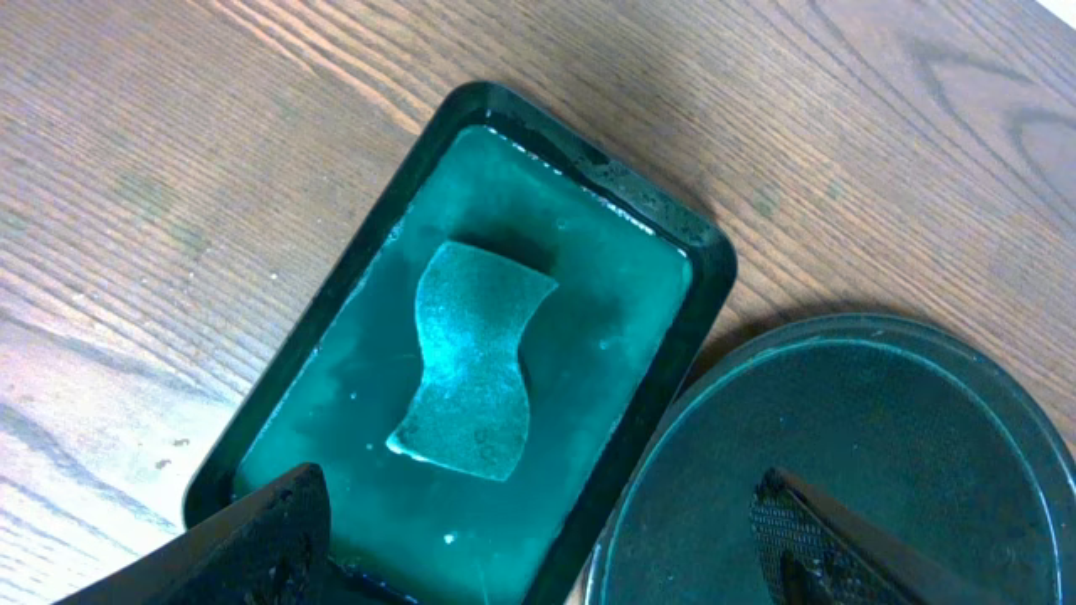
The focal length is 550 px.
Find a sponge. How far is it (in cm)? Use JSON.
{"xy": [471, 363], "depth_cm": 29.3}
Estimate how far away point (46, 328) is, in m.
0.278
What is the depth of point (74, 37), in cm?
29.1
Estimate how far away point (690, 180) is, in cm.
35.2
